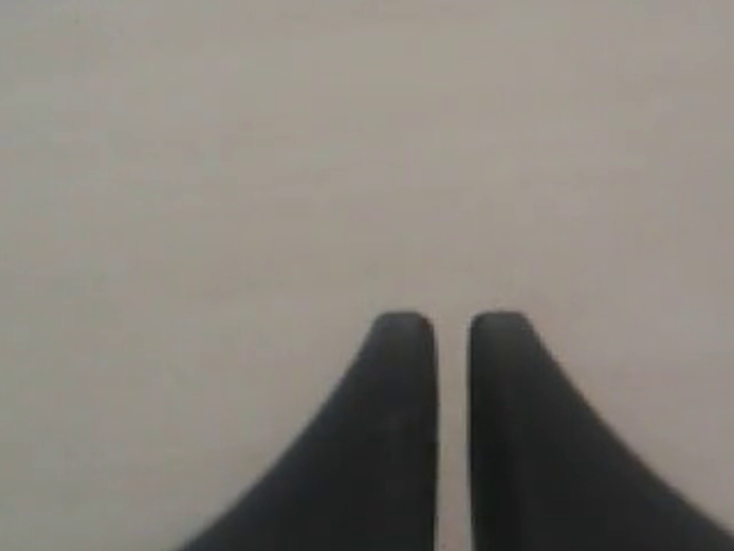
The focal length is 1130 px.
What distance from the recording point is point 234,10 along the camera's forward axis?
0.615 meters

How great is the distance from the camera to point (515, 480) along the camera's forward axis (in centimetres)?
8.2

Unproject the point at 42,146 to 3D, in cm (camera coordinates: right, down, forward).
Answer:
(-14.9, -6.0, 53.6)

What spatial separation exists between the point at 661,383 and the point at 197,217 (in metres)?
0.205

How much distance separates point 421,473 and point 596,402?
28.1cm

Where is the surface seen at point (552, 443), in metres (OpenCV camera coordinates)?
(0.014, 0.013, 0.087)

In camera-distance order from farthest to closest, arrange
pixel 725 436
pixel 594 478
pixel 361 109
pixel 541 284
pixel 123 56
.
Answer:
pixel 123 56 > pixel 361 109 > pixel 541 284 > pixel 725 436 > pixel 594 478

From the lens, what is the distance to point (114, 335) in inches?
16.67

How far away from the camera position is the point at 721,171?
1.413 feet

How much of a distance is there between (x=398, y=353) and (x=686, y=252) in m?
0.317

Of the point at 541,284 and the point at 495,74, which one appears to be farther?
the point at 495,74

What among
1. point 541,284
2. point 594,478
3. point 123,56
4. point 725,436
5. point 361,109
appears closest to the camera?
point 594,478

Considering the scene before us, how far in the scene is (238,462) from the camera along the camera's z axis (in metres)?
0.365

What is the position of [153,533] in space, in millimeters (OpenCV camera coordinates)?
(-62, 74, 352)

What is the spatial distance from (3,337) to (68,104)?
166 millimetres

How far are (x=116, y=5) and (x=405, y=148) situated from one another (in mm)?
247

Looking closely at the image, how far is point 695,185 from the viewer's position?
42.8 centimetres

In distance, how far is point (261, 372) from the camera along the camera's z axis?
0.394 m

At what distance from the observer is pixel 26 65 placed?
1.976 ft

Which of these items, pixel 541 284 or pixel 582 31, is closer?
pixel 541 284

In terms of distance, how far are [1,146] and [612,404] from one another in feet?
1.069

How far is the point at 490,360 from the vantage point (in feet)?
0.332

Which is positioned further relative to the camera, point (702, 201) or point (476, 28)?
point (476, 28)
